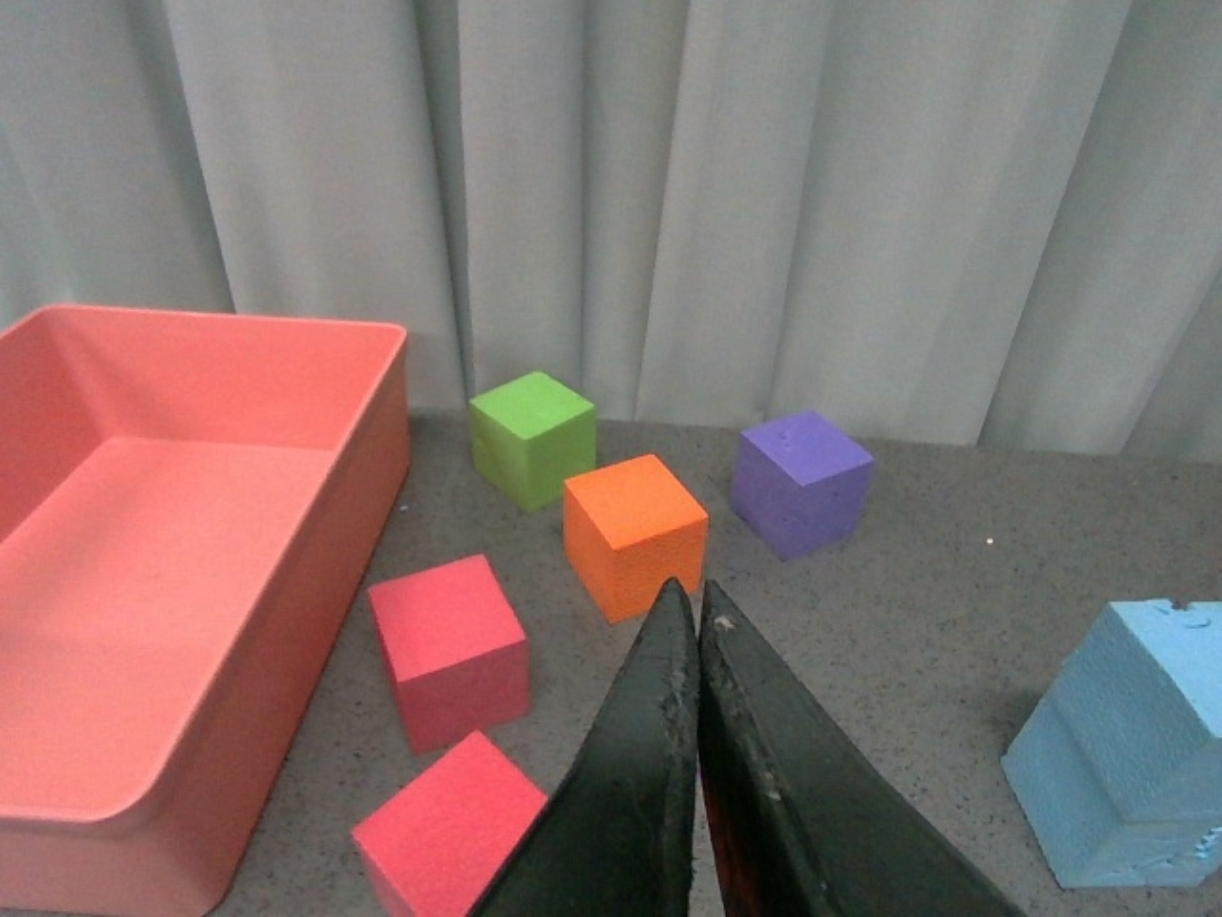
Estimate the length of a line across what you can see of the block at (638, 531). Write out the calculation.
Physical span ≈ 8.4 cm
Endpoints: (571, 561), (699, 504)
Apparent span = √((699 − 571)² + (561 − 504)²) = 140 px
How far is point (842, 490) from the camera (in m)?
0.466
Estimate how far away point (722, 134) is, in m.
0.446
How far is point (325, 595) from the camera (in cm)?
38.5
